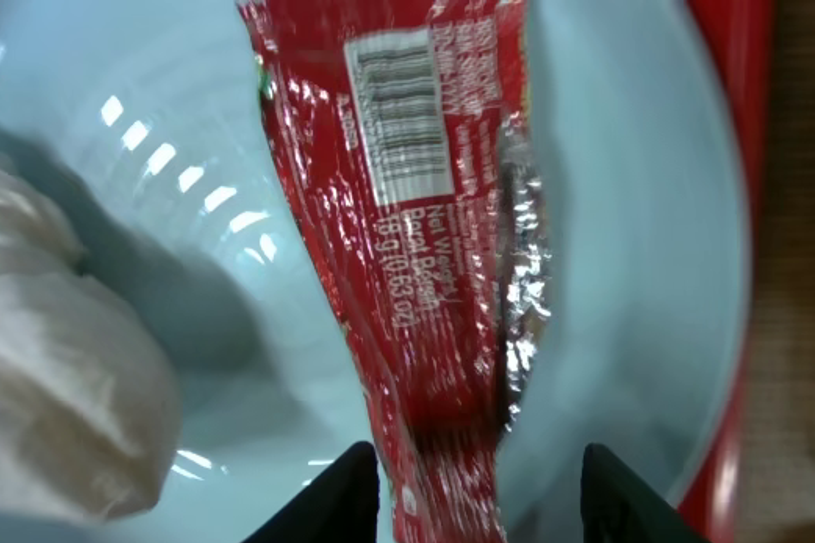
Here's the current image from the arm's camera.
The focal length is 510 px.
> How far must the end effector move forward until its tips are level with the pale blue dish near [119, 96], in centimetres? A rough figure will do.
4 cm
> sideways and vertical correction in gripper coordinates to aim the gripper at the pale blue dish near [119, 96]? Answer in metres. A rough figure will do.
0.08 m left, 0.06 m up
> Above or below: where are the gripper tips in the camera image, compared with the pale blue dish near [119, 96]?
below
